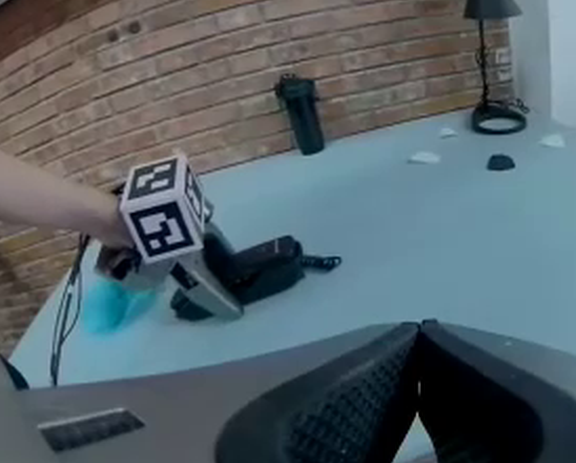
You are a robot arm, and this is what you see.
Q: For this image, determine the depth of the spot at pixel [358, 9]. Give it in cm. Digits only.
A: 68.5
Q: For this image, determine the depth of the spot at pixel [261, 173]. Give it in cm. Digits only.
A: 81.8
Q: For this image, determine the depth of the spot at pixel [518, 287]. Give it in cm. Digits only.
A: 28.4
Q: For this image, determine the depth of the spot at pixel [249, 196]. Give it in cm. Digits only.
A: 72.1
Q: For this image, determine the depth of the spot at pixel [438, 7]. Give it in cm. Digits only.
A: 64.8
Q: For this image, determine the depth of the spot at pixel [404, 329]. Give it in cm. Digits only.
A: 10.4
